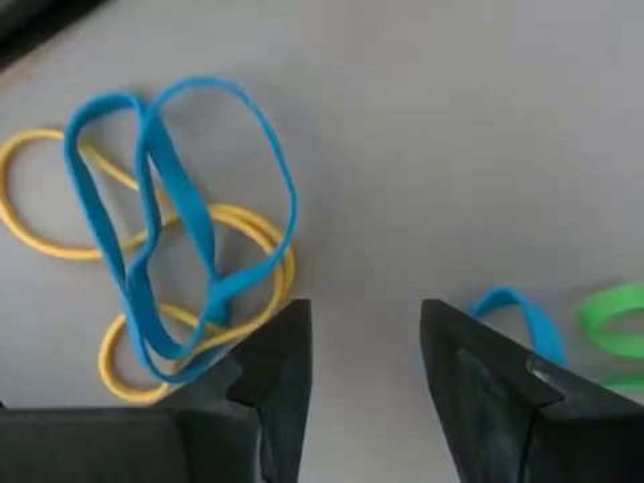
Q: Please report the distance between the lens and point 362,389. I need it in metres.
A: About 0.125 m
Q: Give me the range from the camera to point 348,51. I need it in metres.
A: About 0.099 m
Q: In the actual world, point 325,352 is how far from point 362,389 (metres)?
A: About 0.016 m
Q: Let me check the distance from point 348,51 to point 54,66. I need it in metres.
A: About 0.073 m
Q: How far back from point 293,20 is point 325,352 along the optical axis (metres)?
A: About 0.024 m
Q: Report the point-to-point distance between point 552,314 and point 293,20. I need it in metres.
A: About 0.097 m
